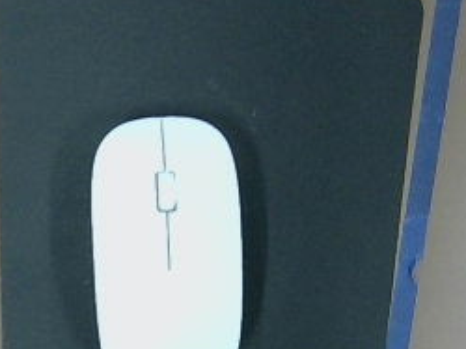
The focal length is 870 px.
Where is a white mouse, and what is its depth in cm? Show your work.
Position in the image: (164, 174)
Edge pixels: (94, 252), (241, 252)
Apparent span = 241 - 94 = 147 px
True span: about 5.7 cm
Depth = focal length * true span / apparent span = 870 * 5.7 / 147 = 33.7 cm
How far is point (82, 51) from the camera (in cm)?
33.5
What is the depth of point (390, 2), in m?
0.334
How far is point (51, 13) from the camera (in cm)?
33.1
